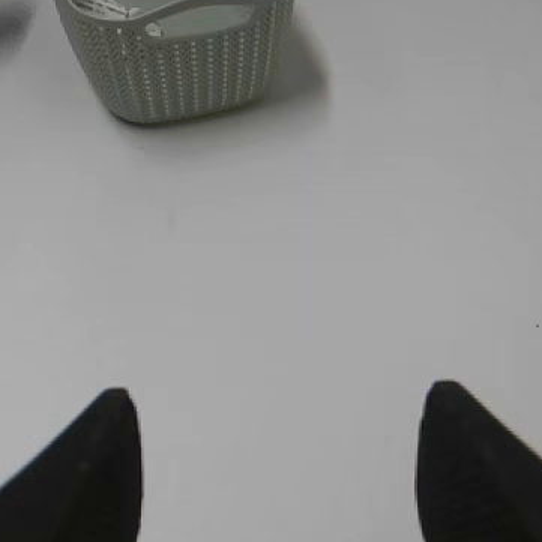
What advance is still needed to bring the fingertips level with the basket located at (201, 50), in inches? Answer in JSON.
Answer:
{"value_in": 14.5}
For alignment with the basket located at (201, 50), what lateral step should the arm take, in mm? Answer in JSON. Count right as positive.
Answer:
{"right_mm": -43}
